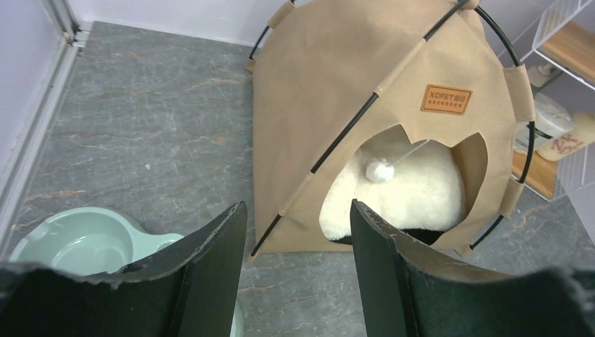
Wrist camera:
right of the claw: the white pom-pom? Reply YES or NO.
YES
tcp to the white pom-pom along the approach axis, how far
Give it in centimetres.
around 20.3 centimetres
